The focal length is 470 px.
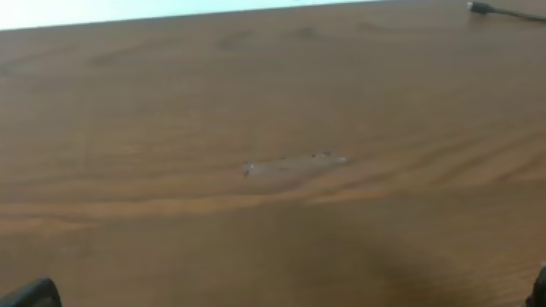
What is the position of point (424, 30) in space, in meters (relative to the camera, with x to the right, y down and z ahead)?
(0.175, -0.141, 0.527)

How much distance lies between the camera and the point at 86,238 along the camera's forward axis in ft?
1.029

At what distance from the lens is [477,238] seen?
29.8 centimetres

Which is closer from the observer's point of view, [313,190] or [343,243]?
[343,243]

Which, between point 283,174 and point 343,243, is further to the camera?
point 283,174

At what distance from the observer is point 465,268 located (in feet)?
0.922

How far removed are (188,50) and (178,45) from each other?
0.73 inches

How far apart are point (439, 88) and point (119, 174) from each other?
0.971 ft

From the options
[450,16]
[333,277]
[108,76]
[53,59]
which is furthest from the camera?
[450,16]

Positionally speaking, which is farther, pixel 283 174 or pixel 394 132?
pixel 394 132

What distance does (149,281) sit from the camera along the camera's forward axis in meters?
0.285

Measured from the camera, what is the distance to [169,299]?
0.904 feet

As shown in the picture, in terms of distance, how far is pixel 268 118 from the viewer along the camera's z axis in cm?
40.8

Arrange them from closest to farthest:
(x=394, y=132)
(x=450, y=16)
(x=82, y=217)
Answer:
(x=82, y=217) < (x=394, y=132) < (x=450, y=16)

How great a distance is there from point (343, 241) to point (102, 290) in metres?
0.151

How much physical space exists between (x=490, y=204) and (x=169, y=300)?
223 mm

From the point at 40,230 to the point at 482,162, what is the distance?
0.325 meters

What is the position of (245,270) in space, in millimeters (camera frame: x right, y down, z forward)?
(-17, 72, 288)

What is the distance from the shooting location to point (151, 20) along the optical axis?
1.890 feet

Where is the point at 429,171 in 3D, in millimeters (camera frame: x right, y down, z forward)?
(119, 13, 349)

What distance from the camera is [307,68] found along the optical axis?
0.471 metres

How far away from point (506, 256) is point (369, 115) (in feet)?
0.546

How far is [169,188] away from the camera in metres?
0.346
